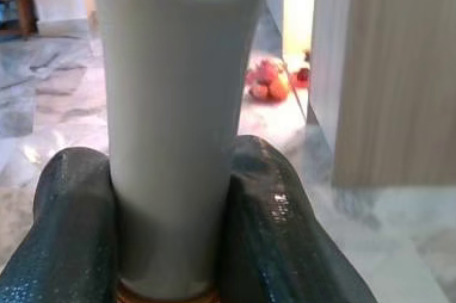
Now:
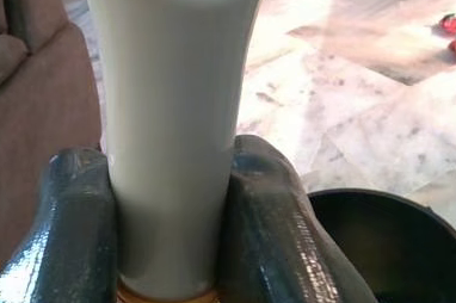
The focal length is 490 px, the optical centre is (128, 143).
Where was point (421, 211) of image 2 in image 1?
hidden
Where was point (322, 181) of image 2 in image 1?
hidden
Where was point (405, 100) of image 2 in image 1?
hidden
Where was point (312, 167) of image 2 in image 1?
hidden
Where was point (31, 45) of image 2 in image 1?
out of view
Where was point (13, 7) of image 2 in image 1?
out of view
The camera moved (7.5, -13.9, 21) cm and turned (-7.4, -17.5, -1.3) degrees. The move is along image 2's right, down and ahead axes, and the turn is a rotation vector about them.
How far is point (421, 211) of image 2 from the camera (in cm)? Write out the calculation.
Same point in image 1: hidden, so can't triangulate
Depth by eye ≈ 71.0 cm
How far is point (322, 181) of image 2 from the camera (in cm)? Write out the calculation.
Same point in image 1: hidden, so can't triangulate
Depth by eye ≈ 120.1 cm
